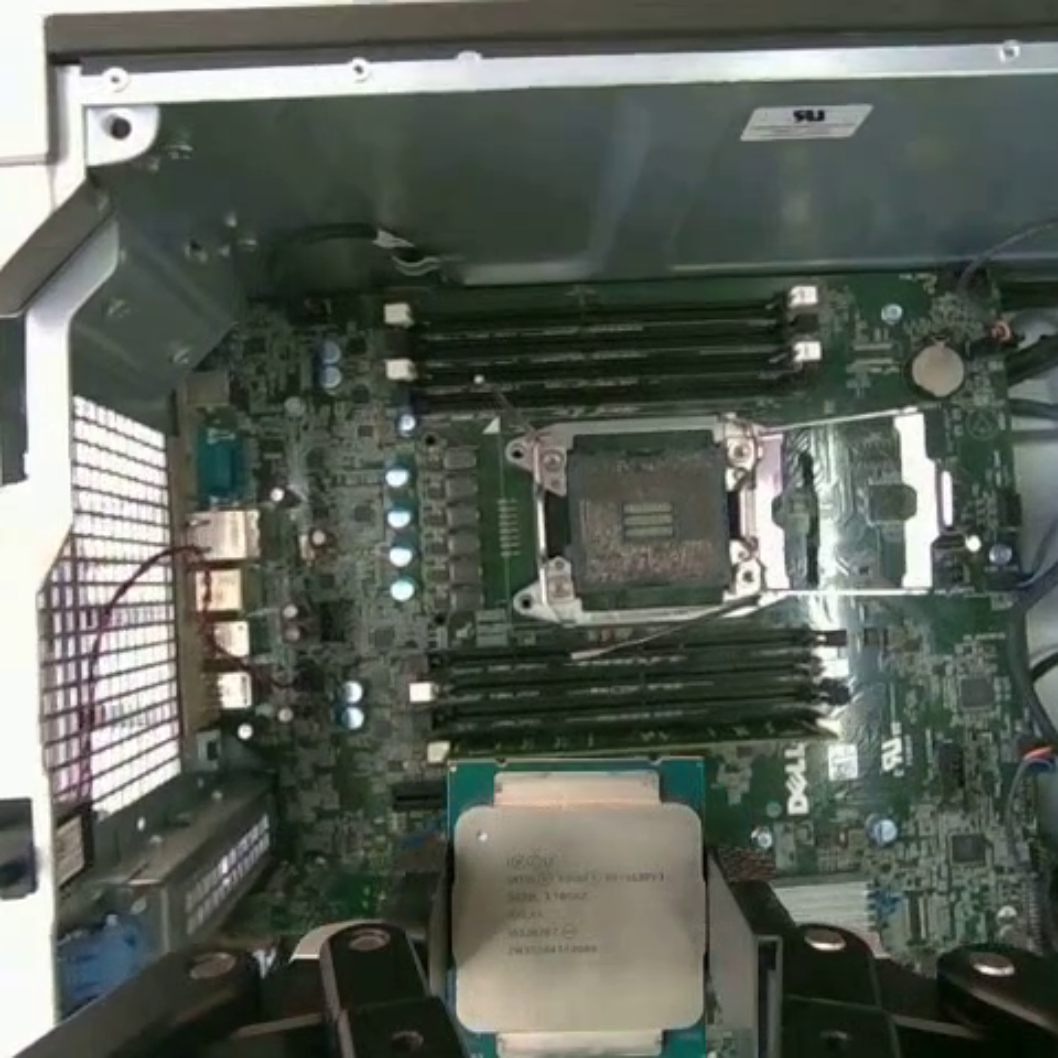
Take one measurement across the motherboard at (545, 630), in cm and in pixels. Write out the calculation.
True size ≈ 29.5 cm
Endpoints: (209, 639), (1002, 618)
Size in pixels = sqrt((1002 - 209)^2 + (639 - 618)^2) = 793 px
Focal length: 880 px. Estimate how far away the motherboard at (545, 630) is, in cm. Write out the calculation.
Depth = focal length * true size / size in pixels = 880 * 29.5 / 793 = 32.7 cm
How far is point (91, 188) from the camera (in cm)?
18.3
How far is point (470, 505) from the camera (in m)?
0.325
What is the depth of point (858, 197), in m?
0.271
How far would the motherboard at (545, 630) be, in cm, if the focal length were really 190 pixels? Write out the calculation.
Depth = focal length * true size / size in pixels = 190 * 29.5 / 793 = 7.1 cm
